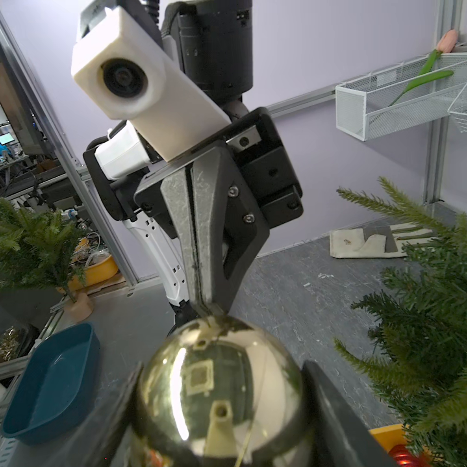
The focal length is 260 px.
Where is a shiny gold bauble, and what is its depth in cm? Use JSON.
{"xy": [221, 406], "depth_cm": 6.7}
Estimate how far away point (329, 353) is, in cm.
52.5
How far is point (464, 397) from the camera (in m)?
0.182
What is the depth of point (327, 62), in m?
0.676
